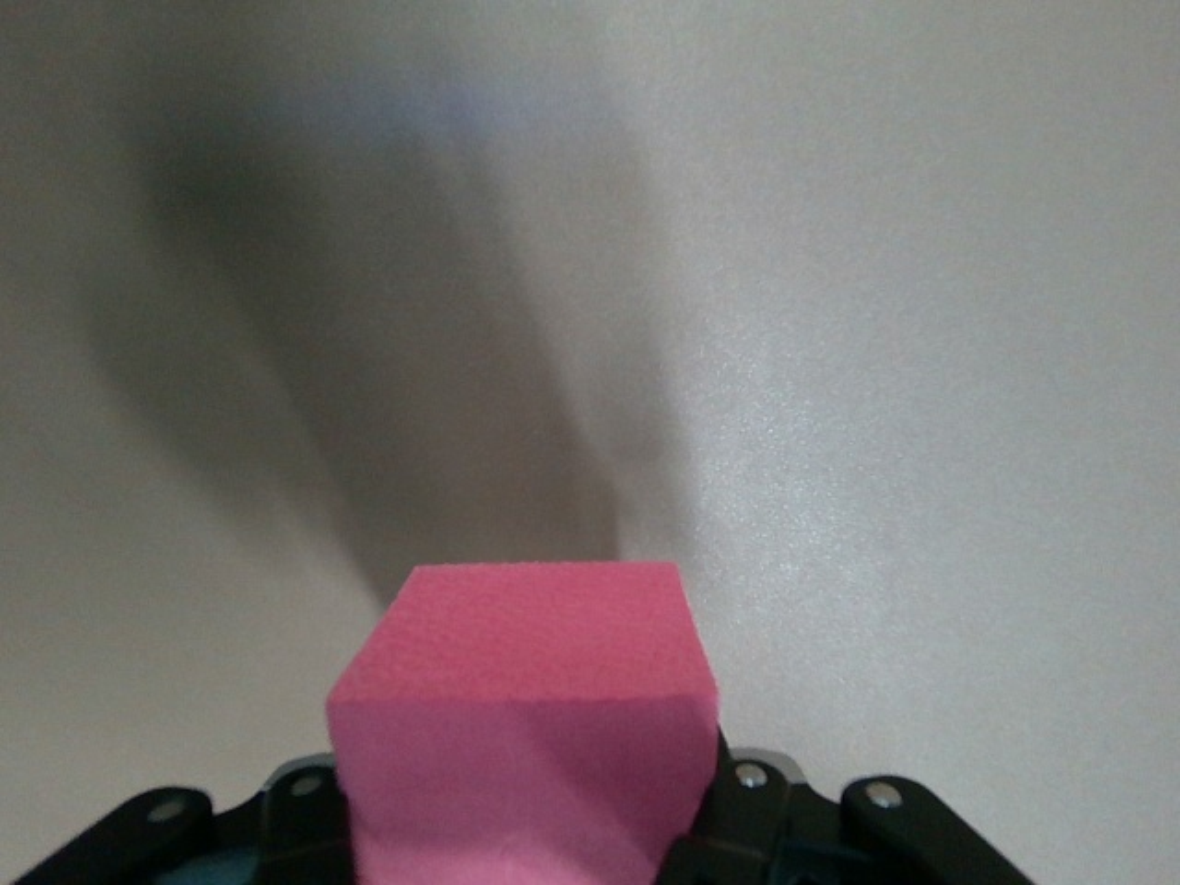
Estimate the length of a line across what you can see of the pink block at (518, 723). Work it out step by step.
Real size ≈ 5.7 cm
Endpoints: (329, 723), (716, 723)
Size in the image = 716 − 329 = 387 px
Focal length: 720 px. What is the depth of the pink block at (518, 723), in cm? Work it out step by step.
Distance = focal length × real size / size in the image = 720 × 5.7 / 387 = 10.6 cm
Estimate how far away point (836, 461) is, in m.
0.19
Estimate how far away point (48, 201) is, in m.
0.18
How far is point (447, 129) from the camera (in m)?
0.18
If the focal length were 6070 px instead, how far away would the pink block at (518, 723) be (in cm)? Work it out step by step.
Distance = focal length × real size / size in the image = 6070 × 5.7 / 387 = 89.4 cm
